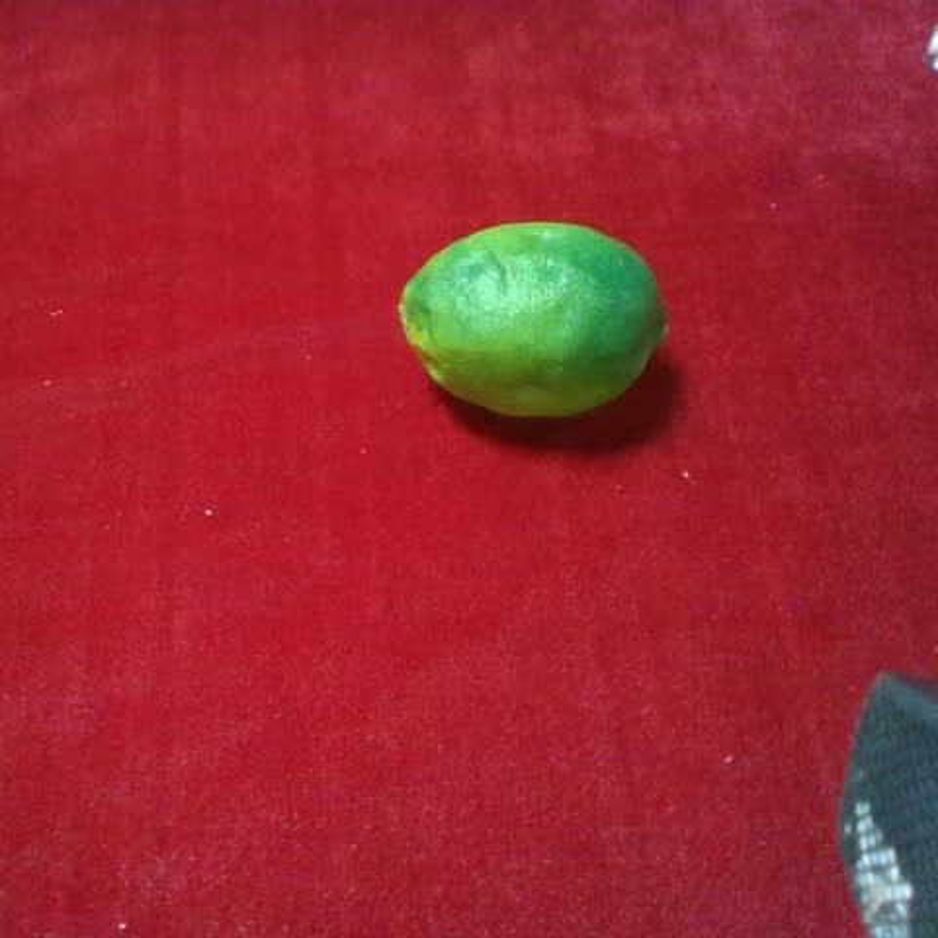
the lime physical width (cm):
8
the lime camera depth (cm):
36
